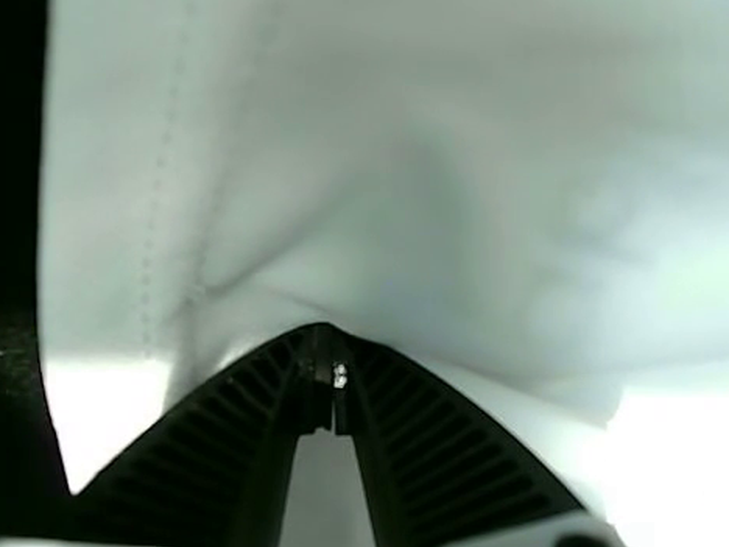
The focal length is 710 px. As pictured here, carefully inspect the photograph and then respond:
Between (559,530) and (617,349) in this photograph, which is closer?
(559,530)

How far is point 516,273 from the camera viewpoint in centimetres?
14.9

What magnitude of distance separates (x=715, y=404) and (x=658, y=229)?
0.05 meters

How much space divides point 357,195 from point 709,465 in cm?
11.5

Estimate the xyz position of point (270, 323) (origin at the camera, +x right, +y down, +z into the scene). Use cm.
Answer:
(-2.0, 1.1, 15.5)

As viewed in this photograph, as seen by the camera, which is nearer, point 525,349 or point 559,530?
point 559,530

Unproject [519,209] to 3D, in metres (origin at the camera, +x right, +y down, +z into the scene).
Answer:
(0.031, -0.013, 0.140)

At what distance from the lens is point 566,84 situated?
126 millimetres

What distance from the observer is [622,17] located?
0.389 ft

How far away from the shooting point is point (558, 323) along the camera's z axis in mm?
156

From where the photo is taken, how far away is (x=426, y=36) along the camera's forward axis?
12.2cm

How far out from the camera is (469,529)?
0.346ft

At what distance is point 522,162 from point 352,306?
48 mm

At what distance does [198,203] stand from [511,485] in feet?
0.25

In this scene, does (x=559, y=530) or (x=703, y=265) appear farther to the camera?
(x=703, y=265)

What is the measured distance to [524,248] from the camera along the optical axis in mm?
145

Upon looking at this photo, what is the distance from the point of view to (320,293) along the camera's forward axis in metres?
0.15

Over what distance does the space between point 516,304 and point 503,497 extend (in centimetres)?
5.2

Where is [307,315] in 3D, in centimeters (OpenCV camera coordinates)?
(-1.2, 0.9, 15.5)

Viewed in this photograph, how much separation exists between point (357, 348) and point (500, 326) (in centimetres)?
3.2

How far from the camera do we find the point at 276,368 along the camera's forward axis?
142 millimetres
